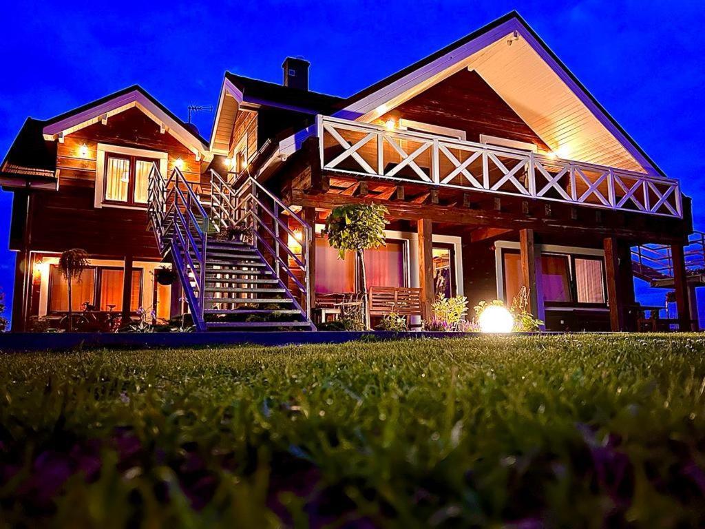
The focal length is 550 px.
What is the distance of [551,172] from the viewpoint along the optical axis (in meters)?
15.4

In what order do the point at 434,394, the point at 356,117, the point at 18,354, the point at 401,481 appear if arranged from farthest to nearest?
the point at 356,117 > the point at 18,354 > the point at 434,394 > the point at 401,481

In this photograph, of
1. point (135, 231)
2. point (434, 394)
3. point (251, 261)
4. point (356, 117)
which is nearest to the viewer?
point (434, 394)

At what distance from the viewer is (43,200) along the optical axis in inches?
568

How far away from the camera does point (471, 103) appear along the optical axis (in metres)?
15.2

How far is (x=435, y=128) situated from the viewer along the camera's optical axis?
14.6 m

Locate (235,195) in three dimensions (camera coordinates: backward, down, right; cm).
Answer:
(-1320, -164, -279)

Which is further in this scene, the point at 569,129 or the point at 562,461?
the point at 569,129

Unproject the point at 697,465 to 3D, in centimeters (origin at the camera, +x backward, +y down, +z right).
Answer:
(-116, 42, 73)

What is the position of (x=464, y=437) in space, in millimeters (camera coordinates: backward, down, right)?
(-1249, 390, 253)

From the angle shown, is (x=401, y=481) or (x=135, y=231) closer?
(x=401, y=481)

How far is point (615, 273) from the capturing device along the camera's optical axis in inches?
545

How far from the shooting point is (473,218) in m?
12.5

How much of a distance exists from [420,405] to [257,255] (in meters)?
9.51

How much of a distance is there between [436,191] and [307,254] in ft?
10.6

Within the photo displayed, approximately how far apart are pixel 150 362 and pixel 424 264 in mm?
8197

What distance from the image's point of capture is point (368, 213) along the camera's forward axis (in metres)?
10.2

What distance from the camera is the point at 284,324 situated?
28.9ft

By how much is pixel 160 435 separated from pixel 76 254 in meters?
13.2

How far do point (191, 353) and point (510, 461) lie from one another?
425cm

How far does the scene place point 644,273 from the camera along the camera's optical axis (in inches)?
920

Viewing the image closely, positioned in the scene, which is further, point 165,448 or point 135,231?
point 135,231

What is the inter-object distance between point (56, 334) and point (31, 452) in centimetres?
599
